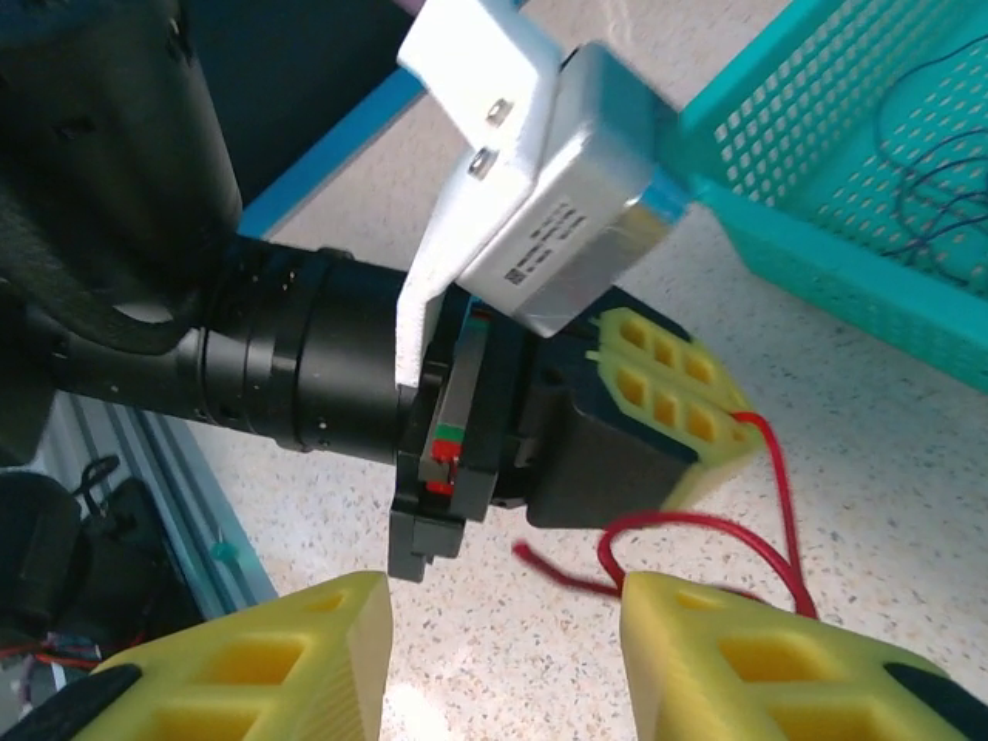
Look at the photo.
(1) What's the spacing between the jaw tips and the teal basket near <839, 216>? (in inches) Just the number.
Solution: 14.6
